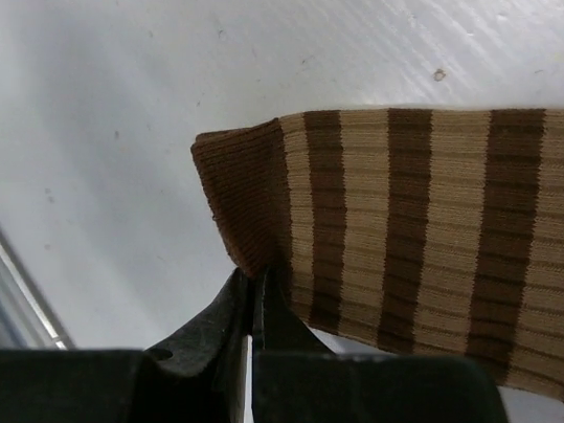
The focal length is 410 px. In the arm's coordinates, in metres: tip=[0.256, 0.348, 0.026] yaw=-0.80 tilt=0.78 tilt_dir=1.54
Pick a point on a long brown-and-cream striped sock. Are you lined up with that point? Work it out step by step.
Long brown-and-cream striped sock: at (430, 230)
Going straight down, the gripper lands at: (276, 264)
Error right in the picture ≈ 0.056 m
Error up in the picture ≈ 0.028 m
Picture right, in the arm's axes = (cos(yaw), sin(yaw)) = (cos(-0.80), sin(-0.80)) = (0.697, -0.717)
Picture up, in the arm's axes = (-sin(yaw), cos(yaw)) = (0.717, 0.697)
Move = error right × picture right + error up × picture up = 0.056 × (0.697, -0.717) + 0.028 × (0.717, 0.697) = (0.059, -0.021) m
New position = tip + move = (0.256, 0.348) + (0.059, -0.021) = (0.315, 0.327) m
Length of the move = √(0.059² + (-0.021)²) = 0.063 m
Lined up (within 0.02 m)? 0.063 ≥ 0.02, so no
